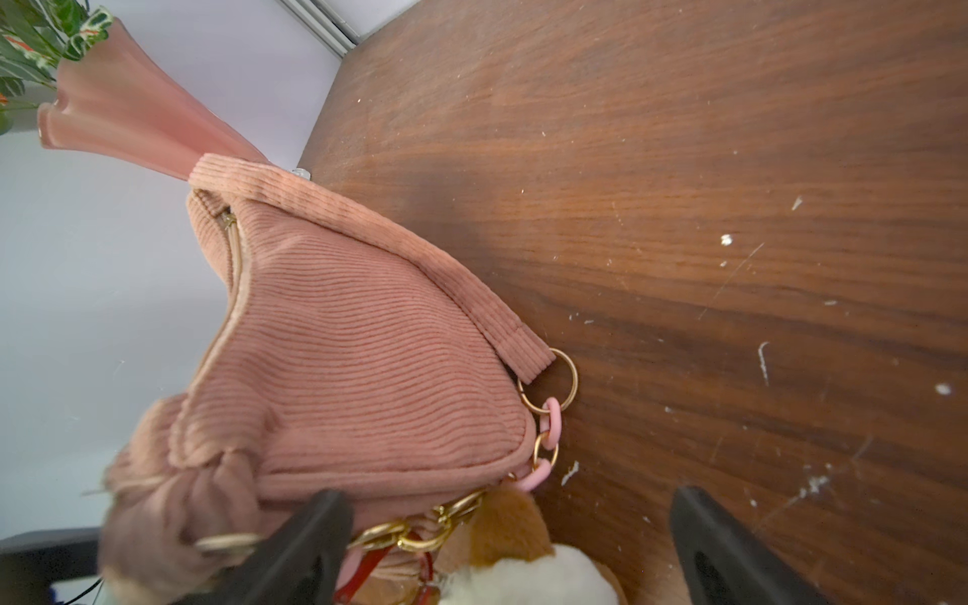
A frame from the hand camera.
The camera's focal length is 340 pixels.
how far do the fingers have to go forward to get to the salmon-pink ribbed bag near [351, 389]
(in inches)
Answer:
1.8 in
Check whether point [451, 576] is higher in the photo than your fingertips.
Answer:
no
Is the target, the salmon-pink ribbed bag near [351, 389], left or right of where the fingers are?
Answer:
left
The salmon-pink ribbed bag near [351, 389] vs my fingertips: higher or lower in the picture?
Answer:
higher
